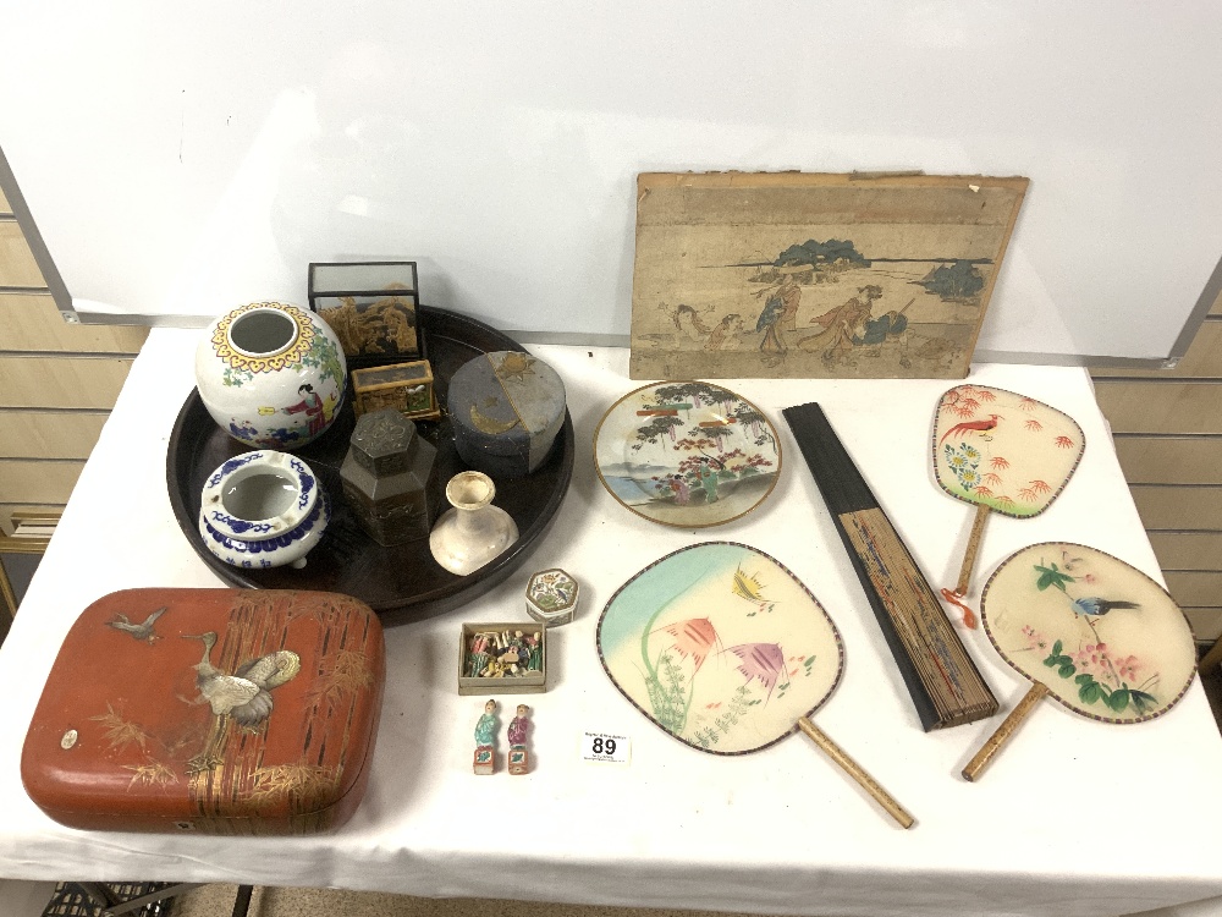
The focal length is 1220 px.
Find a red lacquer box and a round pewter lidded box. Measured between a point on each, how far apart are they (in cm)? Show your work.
Red lacquer box: at (209, 713), depth ≈ 103.7 cm
Round pewter lidded box: at (506, 412), depth ≈ 120.9 cm
Offset across the image ≈ 35.4 cm
Depth offset = 120.9 - 103.7 = 17.2 cm
Straight-line distance = √(offset across the image² + depth offset²) = √(35.4² + 17.2²) = 39.4 cm
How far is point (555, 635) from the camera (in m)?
1.175
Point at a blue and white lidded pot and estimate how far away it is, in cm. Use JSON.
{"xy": [263, 510], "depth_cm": 120.5}
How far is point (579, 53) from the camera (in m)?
1.151
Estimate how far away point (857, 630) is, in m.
1.180
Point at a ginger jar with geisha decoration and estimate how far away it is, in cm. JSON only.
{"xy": [271, 374], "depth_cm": 118.7}
